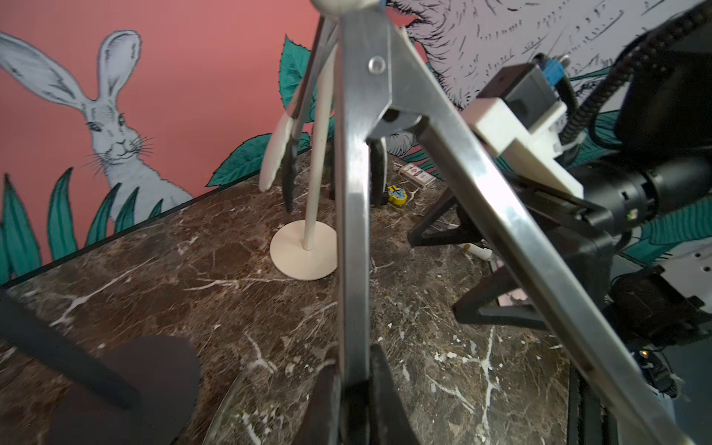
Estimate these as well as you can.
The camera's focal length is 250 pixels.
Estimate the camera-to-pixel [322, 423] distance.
6.0 cm
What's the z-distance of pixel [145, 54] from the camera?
39.5 cm
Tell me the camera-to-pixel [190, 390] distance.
30.1 cm
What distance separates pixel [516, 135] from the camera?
15.3 cm
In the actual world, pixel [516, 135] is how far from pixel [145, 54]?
52.6 cm
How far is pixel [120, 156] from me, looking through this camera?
42.5 cm
